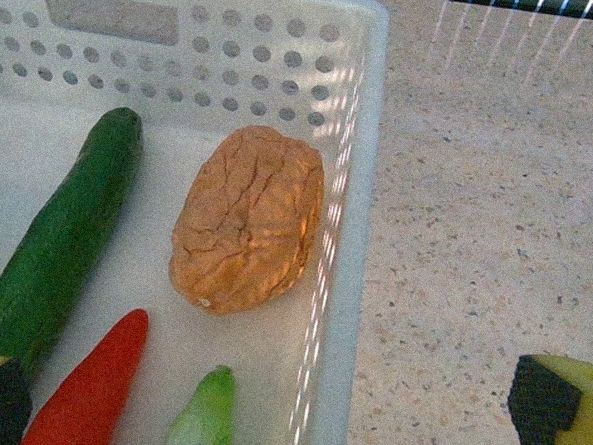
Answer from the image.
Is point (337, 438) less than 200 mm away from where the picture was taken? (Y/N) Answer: Y
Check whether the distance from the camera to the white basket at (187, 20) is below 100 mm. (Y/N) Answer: N
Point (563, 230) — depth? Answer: It's roughly 243 mm from the lens.
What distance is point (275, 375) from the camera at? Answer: Estimated at 177 mm.
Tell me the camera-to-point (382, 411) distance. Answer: I'd say 178 mm.
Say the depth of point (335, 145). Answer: Somewhere near 244 mm.
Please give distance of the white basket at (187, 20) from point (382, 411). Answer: roughly 184 mm
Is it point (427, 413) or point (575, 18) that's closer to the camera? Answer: That's point (427, 413).
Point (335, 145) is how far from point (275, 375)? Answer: About 117 mm.
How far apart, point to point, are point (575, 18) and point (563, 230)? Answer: Best guess: 258 mm.
